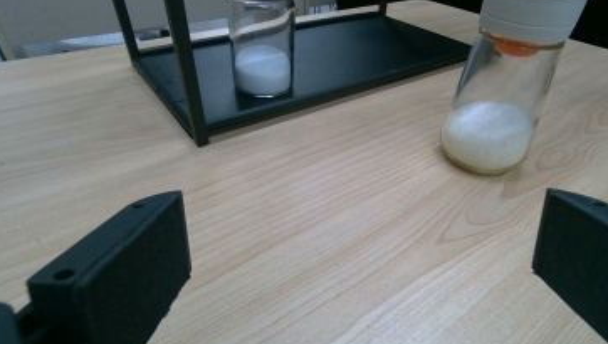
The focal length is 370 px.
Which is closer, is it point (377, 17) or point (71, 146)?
point (71, 146)

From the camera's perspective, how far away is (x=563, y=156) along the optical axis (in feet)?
0.992

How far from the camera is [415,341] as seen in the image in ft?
0.561

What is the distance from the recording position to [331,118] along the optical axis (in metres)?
0.352

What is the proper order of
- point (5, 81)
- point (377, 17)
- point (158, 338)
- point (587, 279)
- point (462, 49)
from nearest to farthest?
point (587, 279)
point (158, 338)
point (5, 81)
point (462, 49)
point (377, 17)

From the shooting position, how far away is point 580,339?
6.71 inches

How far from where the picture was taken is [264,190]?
0.866 feet

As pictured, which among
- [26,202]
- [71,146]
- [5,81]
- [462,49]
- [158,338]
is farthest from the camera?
[462,49]

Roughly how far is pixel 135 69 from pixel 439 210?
1.252 feet

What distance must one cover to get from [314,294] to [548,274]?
12.4 centimetres

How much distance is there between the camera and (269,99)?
0.359m

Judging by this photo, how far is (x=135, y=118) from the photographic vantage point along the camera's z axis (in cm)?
34.9

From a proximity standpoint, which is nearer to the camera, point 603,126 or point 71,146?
point 71,146

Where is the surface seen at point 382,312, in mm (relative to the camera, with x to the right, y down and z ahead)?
(40, 73, 184)

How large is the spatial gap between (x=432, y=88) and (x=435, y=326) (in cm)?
30.4

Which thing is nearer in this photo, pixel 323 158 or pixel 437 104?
pixel 323 158

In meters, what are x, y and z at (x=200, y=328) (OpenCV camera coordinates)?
(-0.050, 0.076, 0.178)

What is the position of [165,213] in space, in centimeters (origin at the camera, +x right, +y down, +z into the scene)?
(-3.1, 1.0, 8.4)

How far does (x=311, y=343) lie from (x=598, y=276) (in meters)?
0.128

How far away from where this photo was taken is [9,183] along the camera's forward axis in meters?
0.268

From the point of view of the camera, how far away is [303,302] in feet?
0.621

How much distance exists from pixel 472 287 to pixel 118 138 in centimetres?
29.5

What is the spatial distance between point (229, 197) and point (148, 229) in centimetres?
18.2
